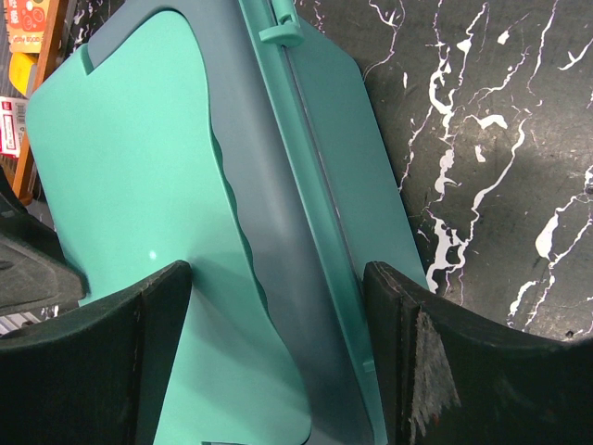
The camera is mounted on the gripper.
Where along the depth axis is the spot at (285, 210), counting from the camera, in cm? approx. 12.5 cm
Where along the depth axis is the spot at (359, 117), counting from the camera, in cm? approx. 21.5 cm
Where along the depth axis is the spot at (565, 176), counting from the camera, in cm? approx. 20.8 cm
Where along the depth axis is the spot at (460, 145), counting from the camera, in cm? approx. 23.2 cm
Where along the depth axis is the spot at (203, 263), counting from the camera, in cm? approx. 14.6 cm
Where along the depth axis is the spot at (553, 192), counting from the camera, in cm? approx. 21.2 cm
